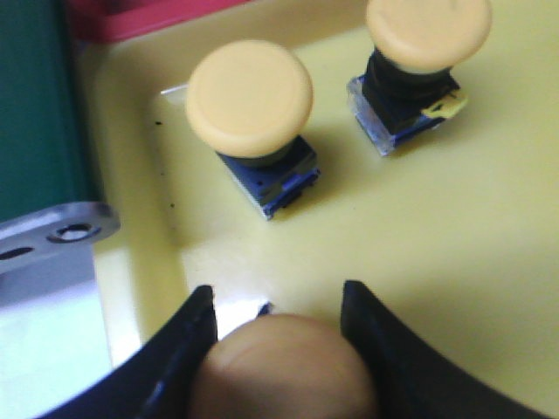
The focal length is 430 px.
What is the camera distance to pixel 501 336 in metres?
0.172

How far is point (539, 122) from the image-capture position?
0.648 ft

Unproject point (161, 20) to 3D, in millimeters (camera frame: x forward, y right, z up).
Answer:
(192, -51, 80)

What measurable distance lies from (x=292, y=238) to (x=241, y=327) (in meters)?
0.099

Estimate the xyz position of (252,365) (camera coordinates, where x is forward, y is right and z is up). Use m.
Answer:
(0.083, -0.005, -0.032)

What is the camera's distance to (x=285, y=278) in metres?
0.185

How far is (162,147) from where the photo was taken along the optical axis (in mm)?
207

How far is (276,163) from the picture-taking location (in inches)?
6.11

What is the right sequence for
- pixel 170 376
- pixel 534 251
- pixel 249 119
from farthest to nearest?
pixel 534 251 > pixel 249 119 > pixel 170 376

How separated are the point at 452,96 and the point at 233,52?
8.7 cm

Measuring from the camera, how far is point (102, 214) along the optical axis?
0.134 meters

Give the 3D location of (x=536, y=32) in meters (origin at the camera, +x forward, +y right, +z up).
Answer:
(0.212, 0.127, 0.082)

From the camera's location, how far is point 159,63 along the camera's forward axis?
0.204 meters

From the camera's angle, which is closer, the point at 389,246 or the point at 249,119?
the point at 249,119

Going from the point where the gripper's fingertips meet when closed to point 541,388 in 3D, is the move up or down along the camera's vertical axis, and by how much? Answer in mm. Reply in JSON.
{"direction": "down", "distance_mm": 40}

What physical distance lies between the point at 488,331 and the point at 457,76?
0.117m

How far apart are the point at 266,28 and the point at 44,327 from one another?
6.61 inches

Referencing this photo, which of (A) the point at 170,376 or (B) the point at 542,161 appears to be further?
(B) the point at 542,161

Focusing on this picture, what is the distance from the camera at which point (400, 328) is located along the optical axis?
0.088 m

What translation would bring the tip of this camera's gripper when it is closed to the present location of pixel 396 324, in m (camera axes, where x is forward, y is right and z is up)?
(-0.027, 0.022, 0.006)

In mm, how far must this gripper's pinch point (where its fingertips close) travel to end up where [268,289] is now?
68

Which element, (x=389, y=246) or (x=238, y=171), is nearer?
(x=238, y=171)

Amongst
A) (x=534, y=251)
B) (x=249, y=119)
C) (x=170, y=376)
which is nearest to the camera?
(x=170, y=376)

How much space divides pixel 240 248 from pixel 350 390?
4.50 inches

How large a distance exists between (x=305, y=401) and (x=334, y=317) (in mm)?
103

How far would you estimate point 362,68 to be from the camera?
0.697 feet

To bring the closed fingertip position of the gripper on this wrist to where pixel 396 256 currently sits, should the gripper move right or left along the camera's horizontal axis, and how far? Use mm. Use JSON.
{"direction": "right", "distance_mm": 48}
